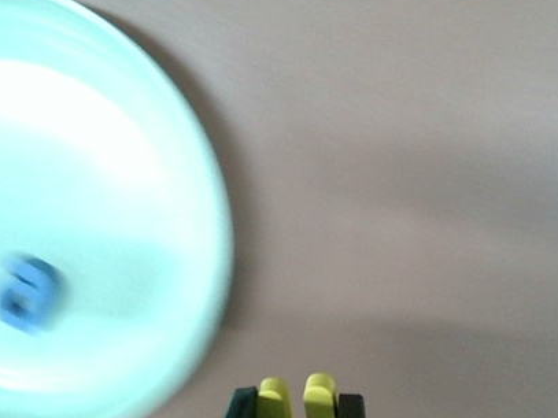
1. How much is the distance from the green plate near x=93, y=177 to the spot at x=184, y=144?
4.9 centimetres
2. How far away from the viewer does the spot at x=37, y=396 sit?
25.8 centimetres
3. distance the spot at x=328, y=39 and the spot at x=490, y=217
10.5 centimetres
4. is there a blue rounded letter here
Yes
